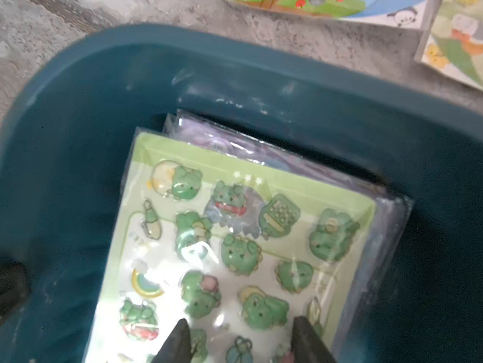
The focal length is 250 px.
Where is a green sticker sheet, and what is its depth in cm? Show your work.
Position in the image: (237, 243)
Opposite edges: (105, 272), (337, 327)
Size in pixels = sqrt((337 - 105)^2 + (327 - 272)^2) = 238 px
True size: about 9.8 cm
Depth = focal length * true size / size in pixels = 250 * 9.8 / 238 = 10.3 cm
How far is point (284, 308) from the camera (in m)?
0.096
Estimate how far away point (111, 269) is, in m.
0.105
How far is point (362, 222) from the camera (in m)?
0.092
